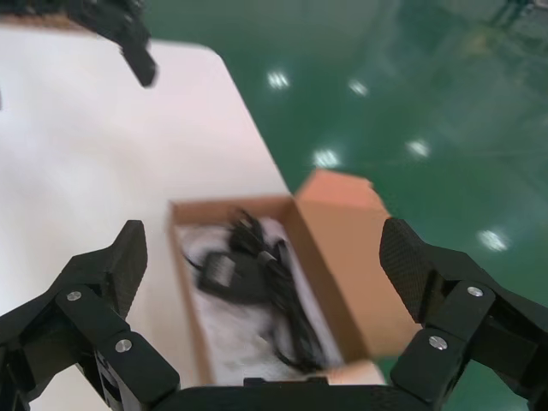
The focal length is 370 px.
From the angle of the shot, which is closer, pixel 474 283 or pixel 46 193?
pixel 474 283

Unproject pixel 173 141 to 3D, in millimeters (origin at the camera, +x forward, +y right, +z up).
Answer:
(614, -169, 107)

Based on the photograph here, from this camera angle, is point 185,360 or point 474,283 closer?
point 474,283

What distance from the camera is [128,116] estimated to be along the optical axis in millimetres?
624

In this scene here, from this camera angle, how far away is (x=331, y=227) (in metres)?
0.532

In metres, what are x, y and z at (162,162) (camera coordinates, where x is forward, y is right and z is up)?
(0.575, -0.176, 0.068)

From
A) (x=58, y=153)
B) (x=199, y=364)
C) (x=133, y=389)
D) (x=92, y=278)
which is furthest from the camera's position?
(x=58, y=153)

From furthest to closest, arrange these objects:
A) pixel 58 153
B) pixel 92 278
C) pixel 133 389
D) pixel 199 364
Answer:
pixel 58 153, pixel 199 364, pixel 92 278, pixel 133 389

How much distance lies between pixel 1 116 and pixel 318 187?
49.3 cm

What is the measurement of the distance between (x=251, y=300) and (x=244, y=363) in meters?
0.070

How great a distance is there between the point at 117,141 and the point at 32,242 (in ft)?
0.723

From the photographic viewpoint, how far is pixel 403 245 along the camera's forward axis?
0.133 meters

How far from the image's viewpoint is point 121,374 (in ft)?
0.233

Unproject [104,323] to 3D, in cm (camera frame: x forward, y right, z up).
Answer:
(8.4, -4.0, -2.8)

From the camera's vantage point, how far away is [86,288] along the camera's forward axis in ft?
0.315

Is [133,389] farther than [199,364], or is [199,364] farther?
[199,364]

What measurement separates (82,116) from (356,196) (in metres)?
0.463

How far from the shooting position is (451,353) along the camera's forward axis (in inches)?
3.13

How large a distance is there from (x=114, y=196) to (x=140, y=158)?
87 mm

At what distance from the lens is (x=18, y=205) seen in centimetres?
44.7

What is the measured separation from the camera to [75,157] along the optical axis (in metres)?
0.532

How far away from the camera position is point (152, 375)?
7.1 cm

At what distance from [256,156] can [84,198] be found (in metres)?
0.298
